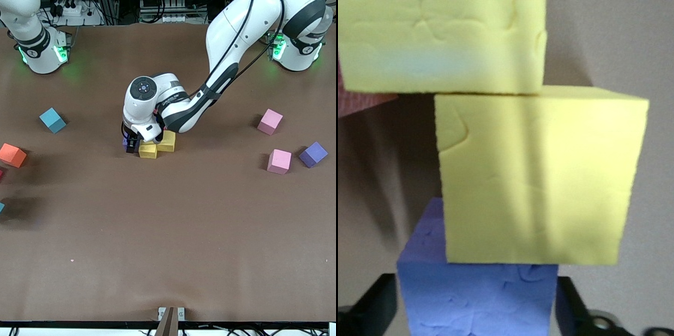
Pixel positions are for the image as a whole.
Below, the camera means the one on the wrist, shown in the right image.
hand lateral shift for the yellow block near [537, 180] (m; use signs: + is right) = 0.024
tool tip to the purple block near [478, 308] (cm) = 5.0
